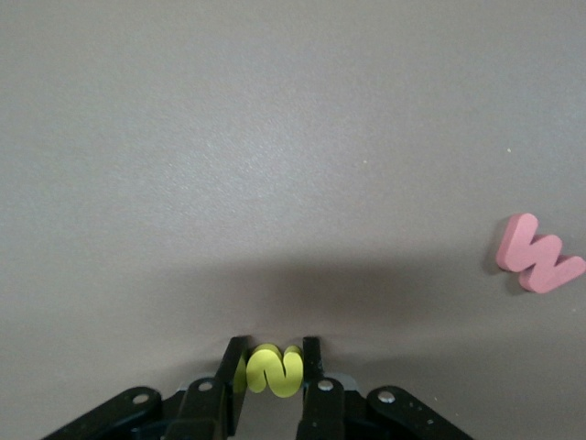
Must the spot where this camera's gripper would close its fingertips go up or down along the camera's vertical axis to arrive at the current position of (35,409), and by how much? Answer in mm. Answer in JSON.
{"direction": "down", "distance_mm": 22}

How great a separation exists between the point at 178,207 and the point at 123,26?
86 mm

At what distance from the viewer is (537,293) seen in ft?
0.524

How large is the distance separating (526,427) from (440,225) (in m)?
0.100

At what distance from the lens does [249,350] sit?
6.30 inches

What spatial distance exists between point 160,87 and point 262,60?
4.8 cm

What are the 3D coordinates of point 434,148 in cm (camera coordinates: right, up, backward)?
(6.2, 3.4, -15.9)

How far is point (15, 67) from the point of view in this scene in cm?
16.0

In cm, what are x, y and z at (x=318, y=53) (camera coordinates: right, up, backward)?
(1.0, 7.7, -15.9)

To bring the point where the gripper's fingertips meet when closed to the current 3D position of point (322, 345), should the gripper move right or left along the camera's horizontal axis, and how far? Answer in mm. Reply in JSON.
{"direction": "right", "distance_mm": 23}

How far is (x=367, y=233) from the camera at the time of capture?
160 mm

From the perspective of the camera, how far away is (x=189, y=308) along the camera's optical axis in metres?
0.160

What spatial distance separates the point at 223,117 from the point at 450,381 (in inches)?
6.22

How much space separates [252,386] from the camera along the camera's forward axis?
0.500 feet

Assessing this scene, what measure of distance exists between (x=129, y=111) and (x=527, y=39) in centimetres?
18.2

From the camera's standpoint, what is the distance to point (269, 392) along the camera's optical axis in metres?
0.161

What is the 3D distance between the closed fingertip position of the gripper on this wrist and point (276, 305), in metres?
0.026

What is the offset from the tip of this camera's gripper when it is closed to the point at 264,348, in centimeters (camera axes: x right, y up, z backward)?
(-0.3, 0.8, 1.1)

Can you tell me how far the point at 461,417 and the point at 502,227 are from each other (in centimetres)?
8.9

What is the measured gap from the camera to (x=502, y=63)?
0.158 metres

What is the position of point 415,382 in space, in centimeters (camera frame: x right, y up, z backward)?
(5.4, -7.2, -16.1)

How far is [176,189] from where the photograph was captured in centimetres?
16.0
